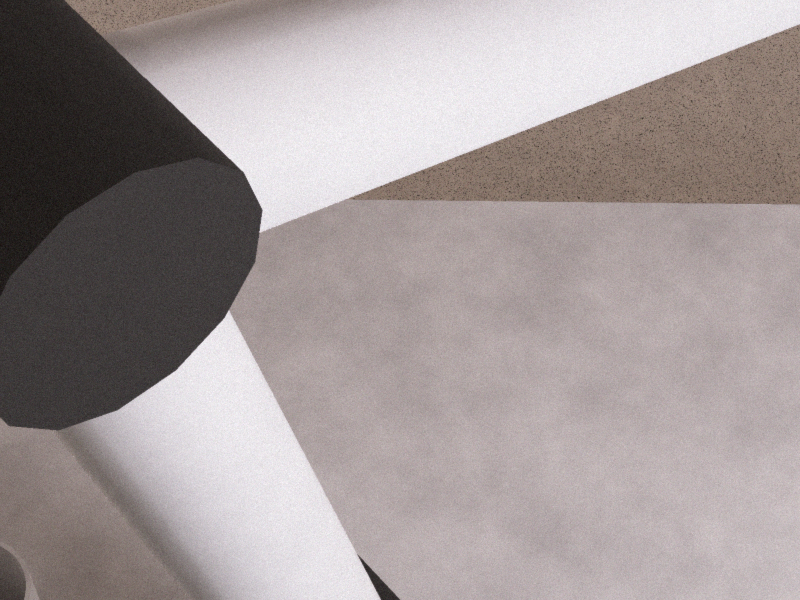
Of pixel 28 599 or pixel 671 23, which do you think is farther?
pixel 28 599

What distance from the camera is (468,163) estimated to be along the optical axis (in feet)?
7.219

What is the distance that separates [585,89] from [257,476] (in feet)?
0.666

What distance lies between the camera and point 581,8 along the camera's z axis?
70.5 centimetres

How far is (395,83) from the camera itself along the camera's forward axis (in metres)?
0.630

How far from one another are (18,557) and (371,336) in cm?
32.6

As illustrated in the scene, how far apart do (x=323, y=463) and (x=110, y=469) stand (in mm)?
592

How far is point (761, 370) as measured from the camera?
4.269 ft

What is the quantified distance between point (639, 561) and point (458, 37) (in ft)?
2.085

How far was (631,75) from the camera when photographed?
29.52 inches

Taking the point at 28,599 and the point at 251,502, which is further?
the point at 28,599

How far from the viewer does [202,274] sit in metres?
0.561

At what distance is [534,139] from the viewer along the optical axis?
2223 millimetres

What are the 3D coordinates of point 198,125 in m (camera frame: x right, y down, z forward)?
(-0.063, -0.055, 0.567)

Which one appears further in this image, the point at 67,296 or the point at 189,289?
the point at 189,289

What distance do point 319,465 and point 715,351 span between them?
301 millimetres

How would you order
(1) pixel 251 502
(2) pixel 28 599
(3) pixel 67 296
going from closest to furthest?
(3) pixel 67 296 → (1) pixel 251 502 → (2) pixel 28 599

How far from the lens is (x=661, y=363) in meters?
1.305

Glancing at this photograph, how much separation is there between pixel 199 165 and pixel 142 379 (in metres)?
0.087

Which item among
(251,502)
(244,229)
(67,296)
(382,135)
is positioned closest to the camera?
(67,296)

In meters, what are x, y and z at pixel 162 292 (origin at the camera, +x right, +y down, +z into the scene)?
(-0.073, -0.002, 0.552)

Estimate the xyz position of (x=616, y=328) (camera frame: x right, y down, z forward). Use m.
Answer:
(0.159, 0.021, 1.323)

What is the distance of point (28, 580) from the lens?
3.622ft
